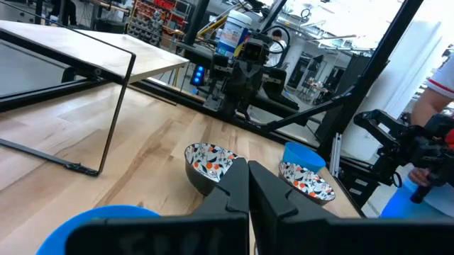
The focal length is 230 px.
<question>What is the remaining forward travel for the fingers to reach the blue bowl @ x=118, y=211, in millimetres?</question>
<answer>104 mm</answer>
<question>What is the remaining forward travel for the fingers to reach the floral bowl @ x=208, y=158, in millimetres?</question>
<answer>315 mm</answer>
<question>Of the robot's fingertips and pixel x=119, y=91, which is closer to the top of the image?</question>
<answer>pixel x=119, y=91</answer>
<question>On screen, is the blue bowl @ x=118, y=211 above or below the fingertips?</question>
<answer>below</answer>
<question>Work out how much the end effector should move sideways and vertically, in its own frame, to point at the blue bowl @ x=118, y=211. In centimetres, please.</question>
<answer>13.0 cm to the left, 11.2 cm down</answer>
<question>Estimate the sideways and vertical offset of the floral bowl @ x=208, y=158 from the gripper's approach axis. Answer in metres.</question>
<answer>0.051 m to the left, 0.155 m down</answer>
